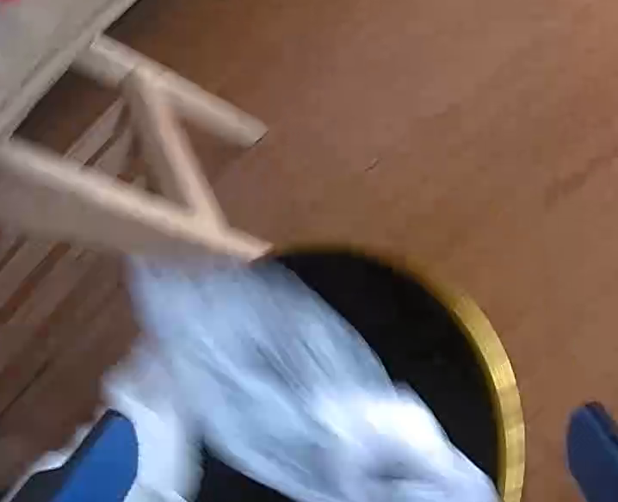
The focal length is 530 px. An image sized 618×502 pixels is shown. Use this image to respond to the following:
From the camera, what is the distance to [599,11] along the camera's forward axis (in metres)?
0.617

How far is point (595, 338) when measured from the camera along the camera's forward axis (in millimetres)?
447

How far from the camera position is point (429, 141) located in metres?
0.658

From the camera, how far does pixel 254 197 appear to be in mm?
770

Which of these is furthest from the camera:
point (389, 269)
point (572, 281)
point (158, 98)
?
point (158, 98)

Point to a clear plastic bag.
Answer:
[300, 393]

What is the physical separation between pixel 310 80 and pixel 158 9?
2.598 feet

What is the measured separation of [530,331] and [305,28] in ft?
2.288

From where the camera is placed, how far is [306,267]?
0.325m

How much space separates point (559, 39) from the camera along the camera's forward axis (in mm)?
630

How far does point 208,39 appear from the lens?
1093 millimetres

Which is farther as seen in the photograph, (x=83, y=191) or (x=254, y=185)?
(x=254, y=185)

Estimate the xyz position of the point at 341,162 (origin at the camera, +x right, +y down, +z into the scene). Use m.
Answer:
(0.043, -0.122, 0.718)

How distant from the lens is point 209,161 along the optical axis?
2.845ft

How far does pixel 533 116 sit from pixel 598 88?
9.7 cm

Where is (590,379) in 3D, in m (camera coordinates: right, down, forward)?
(0.261, 0.119, 0.432)

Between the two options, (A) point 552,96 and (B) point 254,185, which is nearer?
(A) point 552,96

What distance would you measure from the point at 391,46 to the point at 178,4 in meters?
0.784
